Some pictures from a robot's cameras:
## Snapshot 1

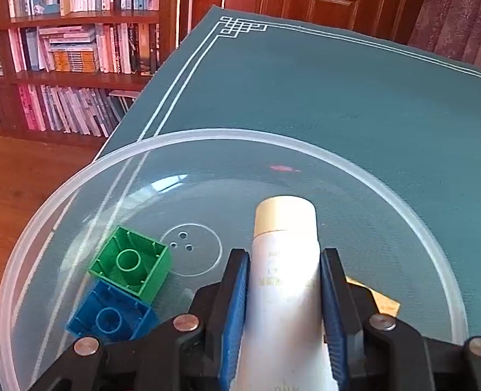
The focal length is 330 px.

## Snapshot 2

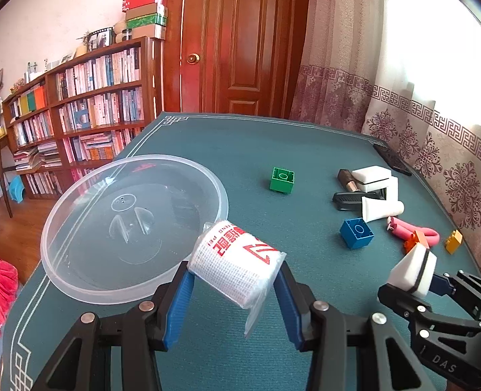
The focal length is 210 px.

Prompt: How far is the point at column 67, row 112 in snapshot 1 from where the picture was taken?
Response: 129.4 centimeters.

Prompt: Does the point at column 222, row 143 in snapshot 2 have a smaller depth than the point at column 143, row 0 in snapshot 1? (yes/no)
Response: Yes.

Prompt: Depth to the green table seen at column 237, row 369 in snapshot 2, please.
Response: 11.4 centimeters.

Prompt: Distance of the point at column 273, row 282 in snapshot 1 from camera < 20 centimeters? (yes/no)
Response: Yes.

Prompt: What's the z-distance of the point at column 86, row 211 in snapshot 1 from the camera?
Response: 17.6 centimeters.

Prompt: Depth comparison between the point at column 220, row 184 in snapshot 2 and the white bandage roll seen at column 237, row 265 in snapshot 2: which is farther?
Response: The point at column 220, row 184 in snapshot 2.

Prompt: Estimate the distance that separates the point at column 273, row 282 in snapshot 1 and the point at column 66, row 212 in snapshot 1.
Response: 12.4 centimeters.

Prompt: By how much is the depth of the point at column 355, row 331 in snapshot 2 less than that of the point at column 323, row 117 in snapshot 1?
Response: 23.3 centimeters.

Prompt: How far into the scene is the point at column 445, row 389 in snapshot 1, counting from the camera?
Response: 5.9 centimeters.

